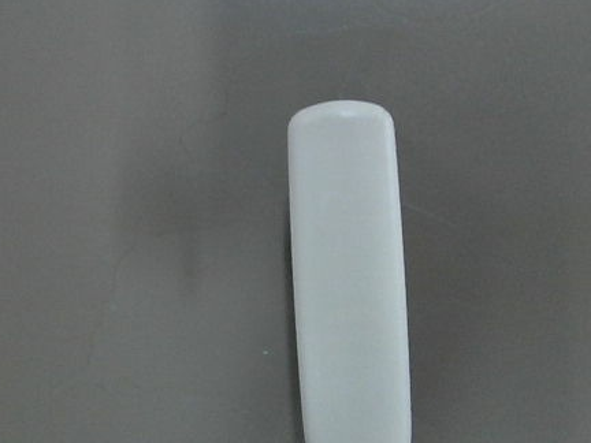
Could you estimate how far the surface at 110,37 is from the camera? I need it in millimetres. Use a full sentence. Seen from the camera, the surface at 110,37 lies at a depth of 282 millimetres.
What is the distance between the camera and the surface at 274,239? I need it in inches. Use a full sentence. The estimated depth of the surface at 274,239 from the camera is 11.1 inches.
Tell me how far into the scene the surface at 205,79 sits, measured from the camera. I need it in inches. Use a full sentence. From the viewpoint of this photo, the surface at 205,79 is 11.1 inches away.
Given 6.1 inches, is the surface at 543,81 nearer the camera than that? No.
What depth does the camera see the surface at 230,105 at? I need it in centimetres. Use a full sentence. The camera sees the surface at 230,105 at a depth of 28.1 centimetres.
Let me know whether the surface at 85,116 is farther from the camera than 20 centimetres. Yes.
